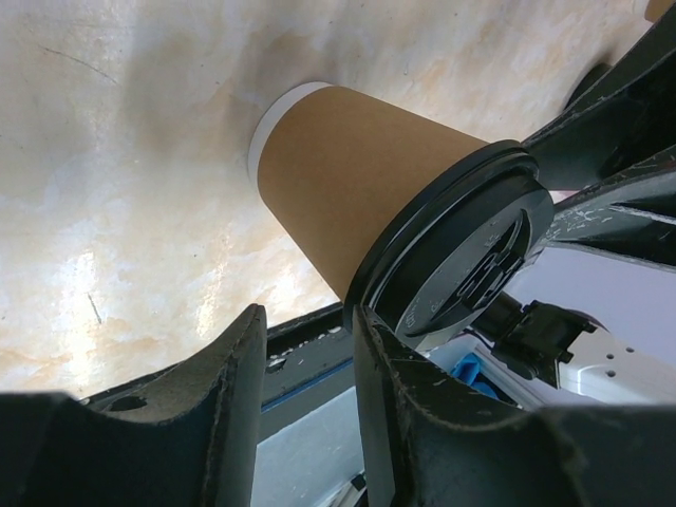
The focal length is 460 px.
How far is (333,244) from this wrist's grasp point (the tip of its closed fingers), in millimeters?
25

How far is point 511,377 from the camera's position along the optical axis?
2.966ft

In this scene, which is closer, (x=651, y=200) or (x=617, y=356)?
(x=651, y=200)

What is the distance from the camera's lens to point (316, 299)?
33.0 cm

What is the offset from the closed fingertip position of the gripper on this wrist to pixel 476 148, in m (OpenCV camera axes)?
(0.054, -0.053, 0.000)

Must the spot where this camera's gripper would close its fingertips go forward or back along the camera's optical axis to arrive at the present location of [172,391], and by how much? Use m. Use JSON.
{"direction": "back", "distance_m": 0.073}

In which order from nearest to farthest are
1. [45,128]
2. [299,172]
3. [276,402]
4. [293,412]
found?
1. [45,128]
2. [299,172]
3. [276,402]
4. [293,412]

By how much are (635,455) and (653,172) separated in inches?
7.03

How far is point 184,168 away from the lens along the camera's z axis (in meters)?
0.179

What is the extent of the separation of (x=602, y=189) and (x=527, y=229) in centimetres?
4.1

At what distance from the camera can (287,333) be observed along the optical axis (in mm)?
334

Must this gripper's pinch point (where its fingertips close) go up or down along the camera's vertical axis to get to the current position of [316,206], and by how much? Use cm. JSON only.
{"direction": "up", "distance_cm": 3.6}

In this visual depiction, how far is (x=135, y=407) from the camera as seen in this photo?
6.6cm

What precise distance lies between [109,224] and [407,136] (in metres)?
0.115

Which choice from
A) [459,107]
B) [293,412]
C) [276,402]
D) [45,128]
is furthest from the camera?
[293,412]

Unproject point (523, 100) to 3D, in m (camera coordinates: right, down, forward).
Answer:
(0.151, -0.125, 0.383)

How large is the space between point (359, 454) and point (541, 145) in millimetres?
684

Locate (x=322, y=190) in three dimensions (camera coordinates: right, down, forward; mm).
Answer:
(-6, -22, 162)

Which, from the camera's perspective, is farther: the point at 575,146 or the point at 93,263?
the point at 575,146

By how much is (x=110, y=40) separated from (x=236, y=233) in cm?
10.9

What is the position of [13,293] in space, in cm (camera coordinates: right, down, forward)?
(-11.7, 1.4, 15.6)

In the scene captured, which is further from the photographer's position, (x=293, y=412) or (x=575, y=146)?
(x=293, y=412)

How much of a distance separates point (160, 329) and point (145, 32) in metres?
0.143

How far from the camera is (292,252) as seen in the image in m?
0.271

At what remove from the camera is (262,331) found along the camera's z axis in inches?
5.18

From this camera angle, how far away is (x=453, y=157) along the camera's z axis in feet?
0.475

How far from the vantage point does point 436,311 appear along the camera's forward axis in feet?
0.555
